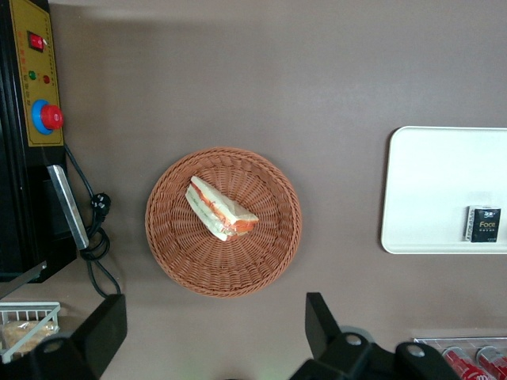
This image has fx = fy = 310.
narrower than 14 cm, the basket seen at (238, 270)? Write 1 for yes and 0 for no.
0

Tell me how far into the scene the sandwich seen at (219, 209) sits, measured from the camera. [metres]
0.519 m.

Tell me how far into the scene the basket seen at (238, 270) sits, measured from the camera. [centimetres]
63.4 cm.

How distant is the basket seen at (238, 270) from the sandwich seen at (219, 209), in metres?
0.177 m.

